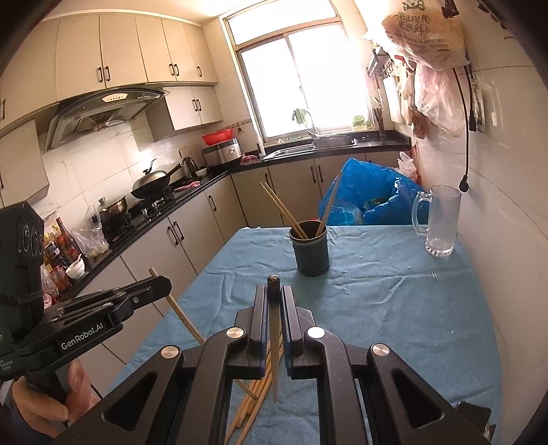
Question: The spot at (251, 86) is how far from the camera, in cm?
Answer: 176.8 centimetres

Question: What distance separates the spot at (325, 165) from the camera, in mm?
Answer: 1389 millimetres

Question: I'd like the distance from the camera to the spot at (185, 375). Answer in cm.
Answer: 6.0 centimetres

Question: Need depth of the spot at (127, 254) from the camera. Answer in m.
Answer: 0.887 metres

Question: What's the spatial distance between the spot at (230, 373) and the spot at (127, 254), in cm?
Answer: 108.7 centimetres

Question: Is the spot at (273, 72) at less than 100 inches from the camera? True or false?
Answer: true

